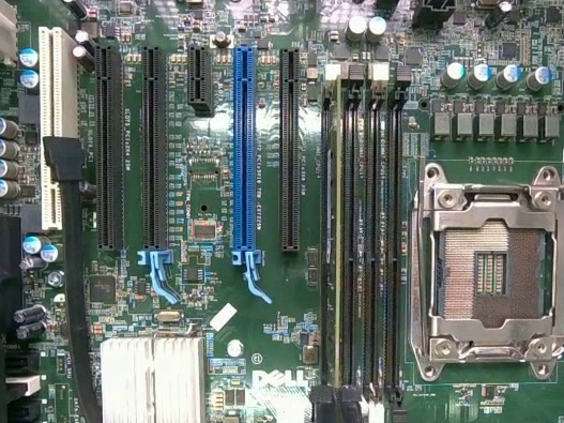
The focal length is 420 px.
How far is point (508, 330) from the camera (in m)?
0.198
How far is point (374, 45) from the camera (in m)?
0.196
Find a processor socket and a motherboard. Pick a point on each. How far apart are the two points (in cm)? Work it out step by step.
Processor socket: at (487, 251), depth ≈ 19.8 cm
Motherboard: at (294, 281), depth ≈ 19.8 cm
Gap in the image plane ≈ 9.2 cm
Depth gap = 19.8 − 19.8 = 0.0 cm
Total distance = √(gap in the image plane² + depth gap²) = √(9.2² + 0.0²) = 9.2 cm
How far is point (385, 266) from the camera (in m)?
0.198
